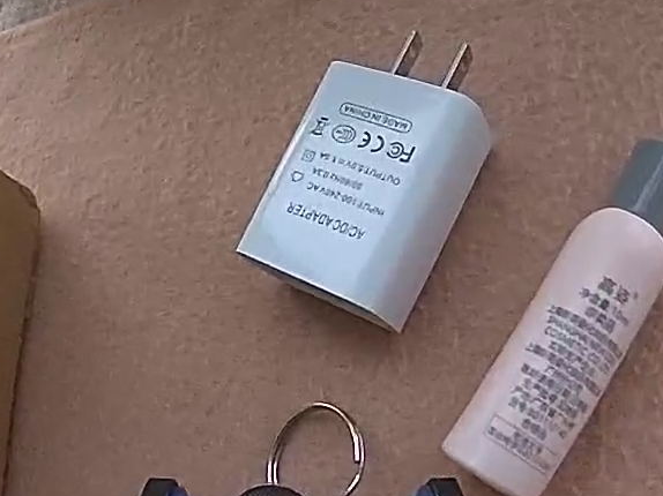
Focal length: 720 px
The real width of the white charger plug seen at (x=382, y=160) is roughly 3.6 cm.
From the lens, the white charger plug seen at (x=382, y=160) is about 13.3 cm away.
